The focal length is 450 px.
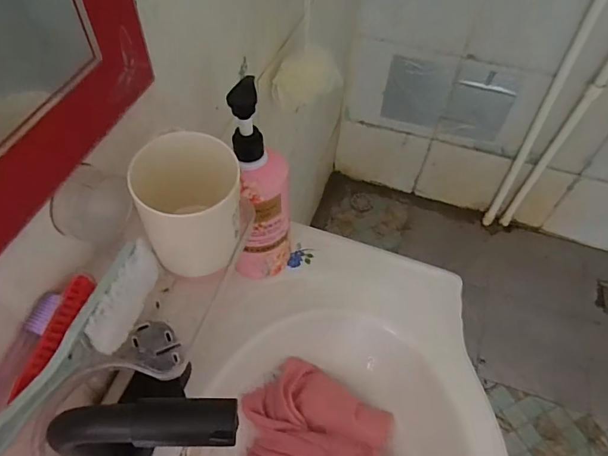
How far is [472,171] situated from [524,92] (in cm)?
32.1

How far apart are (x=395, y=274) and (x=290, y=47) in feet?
1.332

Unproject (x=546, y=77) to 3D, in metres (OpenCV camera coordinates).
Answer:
(0.622, -0.386, 1.189)

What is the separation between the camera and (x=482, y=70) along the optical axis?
1.247 metres

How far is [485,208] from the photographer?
1.577m

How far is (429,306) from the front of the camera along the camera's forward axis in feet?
1.774

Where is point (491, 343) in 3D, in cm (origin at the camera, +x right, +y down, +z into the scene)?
(57.9, 35.8, 142.6)

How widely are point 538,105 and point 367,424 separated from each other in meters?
1.079

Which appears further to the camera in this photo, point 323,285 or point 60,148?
point 323,285

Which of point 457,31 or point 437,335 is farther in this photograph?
point 457,31

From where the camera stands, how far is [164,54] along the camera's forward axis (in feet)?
1.392

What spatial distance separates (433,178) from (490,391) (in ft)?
2.304

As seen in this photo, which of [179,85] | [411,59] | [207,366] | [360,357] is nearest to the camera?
[179,85]

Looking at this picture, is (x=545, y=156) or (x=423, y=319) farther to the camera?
(x=545, y=156)

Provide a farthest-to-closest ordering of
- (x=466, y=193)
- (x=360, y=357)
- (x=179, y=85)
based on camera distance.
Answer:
(x=466, y=193) → (x=360, y=357) → (x=179, y=85)

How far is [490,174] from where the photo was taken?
147.9 centimetres

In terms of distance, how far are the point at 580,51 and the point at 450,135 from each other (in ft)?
1.360

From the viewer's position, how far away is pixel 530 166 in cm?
139.6

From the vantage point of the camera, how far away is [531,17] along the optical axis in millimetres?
1100

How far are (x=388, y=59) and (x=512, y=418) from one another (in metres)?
1.040

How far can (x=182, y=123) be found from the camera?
1.508ft

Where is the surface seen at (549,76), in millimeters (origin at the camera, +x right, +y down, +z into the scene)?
(628, -387, 1184)

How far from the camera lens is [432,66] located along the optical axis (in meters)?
1.293
